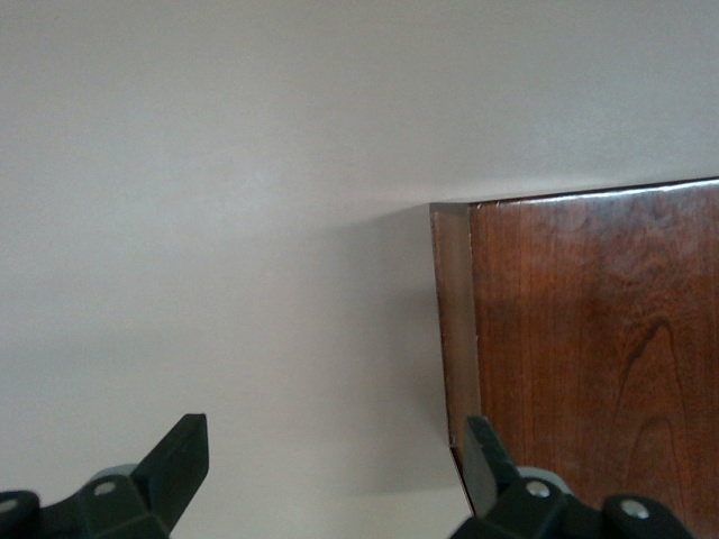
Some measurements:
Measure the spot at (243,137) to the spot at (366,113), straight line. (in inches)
6.3 inches
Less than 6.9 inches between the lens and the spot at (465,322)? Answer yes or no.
No
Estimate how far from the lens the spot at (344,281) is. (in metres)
0.582 metres
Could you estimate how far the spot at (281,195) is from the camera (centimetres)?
56.4 centimetres
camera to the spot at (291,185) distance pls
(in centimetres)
56.2 centimetres
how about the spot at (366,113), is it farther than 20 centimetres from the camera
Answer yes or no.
Yes
